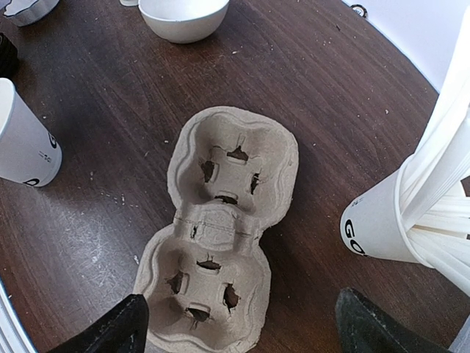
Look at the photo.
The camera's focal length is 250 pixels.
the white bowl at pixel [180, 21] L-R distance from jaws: Left: 6.7cm.
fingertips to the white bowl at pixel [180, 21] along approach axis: 21.9cm.
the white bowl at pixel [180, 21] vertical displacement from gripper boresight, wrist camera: Up: 14.7cm.
